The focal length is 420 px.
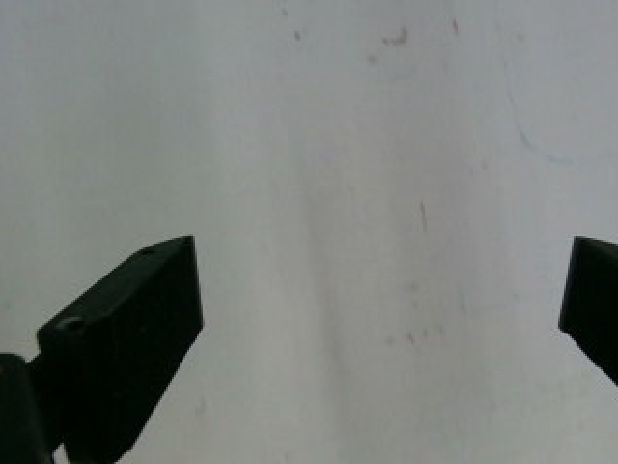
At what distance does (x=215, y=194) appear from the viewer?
223mm

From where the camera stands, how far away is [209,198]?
0.223 metres

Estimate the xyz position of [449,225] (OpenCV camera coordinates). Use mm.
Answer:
(78, -4, 227)

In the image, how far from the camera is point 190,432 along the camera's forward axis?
0.742 feet

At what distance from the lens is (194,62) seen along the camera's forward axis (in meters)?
0.221

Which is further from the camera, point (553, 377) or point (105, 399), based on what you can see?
point (553, 377)

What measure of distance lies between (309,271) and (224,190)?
0.202 feet

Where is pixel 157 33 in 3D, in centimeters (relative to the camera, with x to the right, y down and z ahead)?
(-7.7, -10.1, 22.0)

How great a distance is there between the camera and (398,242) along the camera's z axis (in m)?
0.227

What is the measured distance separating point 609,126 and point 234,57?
0.214 meters

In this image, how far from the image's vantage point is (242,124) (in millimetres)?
222

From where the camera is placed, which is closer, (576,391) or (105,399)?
(105,399)

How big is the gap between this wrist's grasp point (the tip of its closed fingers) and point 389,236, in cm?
11.8

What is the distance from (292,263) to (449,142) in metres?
0.108

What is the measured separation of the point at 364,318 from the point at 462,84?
140 mm

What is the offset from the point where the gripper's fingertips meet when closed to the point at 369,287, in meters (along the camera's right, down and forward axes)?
(0.016, 0.023, 0.115)

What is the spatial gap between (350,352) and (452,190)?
4.15 inches

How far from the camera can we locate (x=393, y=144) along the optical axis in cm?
22.5

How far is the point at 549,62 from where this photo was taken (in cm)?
22.7

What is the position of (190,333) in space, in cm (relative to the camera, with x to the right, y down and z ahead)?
(-2.6, 2.2, 9.5)

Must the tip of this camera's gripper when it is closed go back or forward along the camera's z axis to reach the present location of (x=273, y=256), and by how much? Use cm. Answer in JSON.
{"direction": "forward", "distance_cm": 11.4}

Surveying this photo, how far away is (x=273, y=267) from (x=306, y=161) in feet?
0.194

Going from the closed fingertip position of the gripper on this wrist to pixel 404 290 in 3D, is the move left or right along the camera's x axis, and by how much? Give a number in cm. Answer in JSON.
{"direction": "right", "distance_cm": 3.5}

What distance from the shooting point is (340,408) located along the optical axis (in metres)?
0.228
